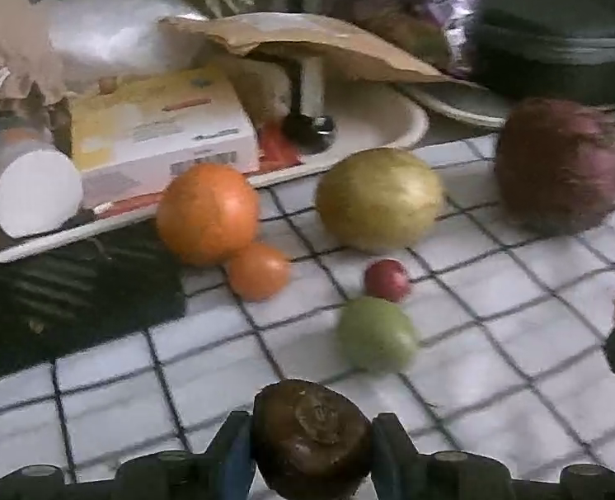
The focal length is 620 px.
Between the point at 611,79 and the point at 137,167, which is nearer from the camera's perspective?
the point at 137,167

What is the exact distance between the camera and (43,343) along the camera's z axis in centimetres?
25.9

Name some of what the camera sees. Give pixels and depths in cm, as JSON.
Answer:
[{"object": "dark brown fruit", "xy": [313, 454], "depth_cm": 13.4}]

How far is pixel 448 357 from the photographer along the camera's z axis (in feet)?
0.836

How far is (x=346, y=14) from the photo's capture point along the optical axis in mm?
456

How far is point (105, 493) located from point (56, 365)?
183mm

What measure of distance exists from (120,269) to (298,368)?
105 millimetres

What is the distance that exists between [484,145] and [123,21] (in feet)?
0.877

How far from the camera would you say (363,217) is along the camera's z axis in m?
0.284

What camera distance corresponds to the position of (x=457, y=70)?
423 millimetres

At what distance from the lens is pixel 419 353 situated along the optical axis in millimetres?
258

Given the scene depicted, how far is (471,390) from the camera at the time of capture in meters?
0.239

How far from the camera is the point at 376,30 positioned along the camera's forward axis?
44.2cm

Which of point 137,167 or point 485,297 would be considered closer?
point 485,297

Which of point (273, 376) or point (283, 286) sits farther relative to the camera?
point (283, 286)

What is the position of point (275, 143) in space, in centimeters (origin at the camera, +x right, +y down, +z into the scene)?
(-2.1, -6.9, 39.5)

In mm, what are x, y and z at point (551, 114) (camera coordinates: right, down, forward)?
(125, -71, 293)

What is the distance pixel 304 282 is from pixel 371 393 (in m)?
0.075
